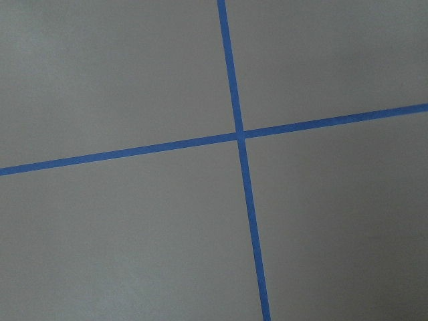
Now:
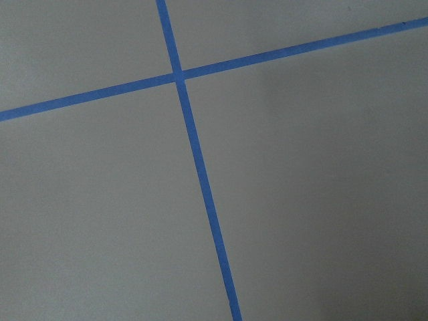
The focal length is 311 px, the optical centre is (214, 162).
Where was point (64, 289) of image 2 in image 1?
[133, 297]
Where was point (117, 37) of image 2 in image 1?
[192, 99]
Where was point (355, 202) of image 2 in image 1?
[387, 259]
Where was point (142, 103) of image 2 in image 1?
[208, 156]
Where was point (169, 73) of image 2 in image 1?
[232, 132]
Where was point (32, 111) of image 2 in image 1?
[121, 154]
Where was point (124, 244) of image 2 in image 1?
[182, 268]
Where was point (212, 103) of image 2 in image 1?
[267, 160]
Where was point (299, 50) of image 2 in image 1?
[350, 120]
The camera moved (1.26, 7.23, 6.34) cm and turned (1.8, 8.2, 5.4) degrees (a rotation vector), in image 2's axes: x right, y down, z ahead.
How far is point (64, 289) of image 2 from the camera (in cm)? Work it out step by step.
In image 1: (133, 297)
Lens distortion: small
Without the rotation = (133, 297) rotated by (-1.8, -8.2, -5.4) degrees = (96, 325)
Shift in y = 325 − 289 = 36 px
Pixels from centre = 325 − 162 = 163 px
Depth = (focal length × move down − pixels from centre × move ahead) ÷ shift = (311 × 7.23 − 163 × 6.34) ÷ 36 = (2248.53 − 1033.42) ÷ 36 = 1215.11 ÷ 36 = 33.8 cm
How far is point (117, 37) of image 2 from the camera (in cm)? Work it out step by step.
In image 1: (192, 99)
Lens distortion: small
Without the rotation = (192, 99) rotated by (-1.8, -8.2, -5.4) degrees = (141, 112)
Shift in y = 112 − 37 = 75 px
Pixels from centre = 112 − 162 = -50 px
Depth = (focal length × move down − pixels from centre × move ahead) ÷ shift = (311 × 7.23 − (-50) × 6.34) ÷ 75 = (2248.53 − (-317)) ÷ 75 = 2565.53 ÷ 75 = 34.2 cm
